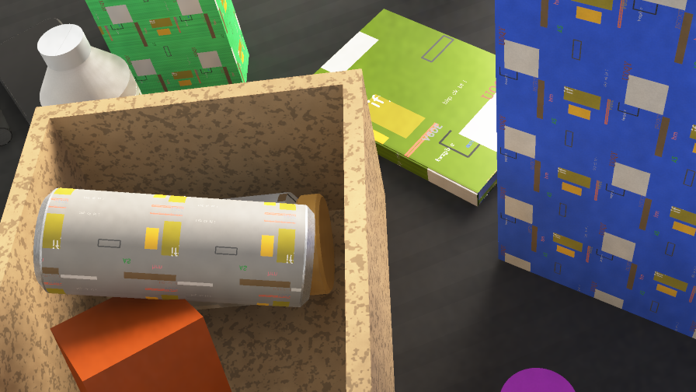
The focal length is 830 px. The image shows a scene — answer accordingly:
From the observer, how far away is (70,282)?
0.40m

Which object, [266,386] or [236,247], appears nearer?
[236,247]

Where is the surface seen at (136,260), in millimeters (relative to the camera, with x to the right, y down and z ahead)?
(-101, 31, 399)

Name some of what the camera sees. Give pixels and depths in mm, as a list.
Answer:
- book (428, 102): 608 mm
- can (174, 248): 401 mm

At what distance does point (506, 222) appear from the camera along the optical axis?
495 millimetres

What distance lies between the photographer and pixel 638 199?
41.7 cm

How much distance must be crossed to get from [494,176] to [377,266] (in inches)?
5.87

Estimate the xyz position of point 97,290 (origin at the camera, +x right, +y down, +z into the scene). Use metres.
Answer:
(-0.123, 0.046, 0.408)

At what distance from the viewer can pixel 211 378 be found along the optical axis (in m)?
0.41

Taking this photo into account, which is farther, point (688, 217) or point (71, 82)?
point (71, 82)

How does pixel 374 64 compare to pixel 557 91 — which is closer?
pixel 557 91

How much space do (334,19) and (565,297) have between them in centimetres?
31.9

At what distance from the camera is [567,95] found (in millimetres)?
390

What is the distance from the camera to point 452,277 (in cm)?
52.9

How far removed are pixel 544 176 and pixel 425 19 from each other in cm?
27.8

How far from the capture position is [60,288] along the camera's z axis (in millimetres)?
406

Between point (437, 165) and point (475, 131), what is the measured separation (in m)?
0.04

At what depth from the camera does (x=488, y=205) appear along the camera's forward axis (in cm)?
56.0
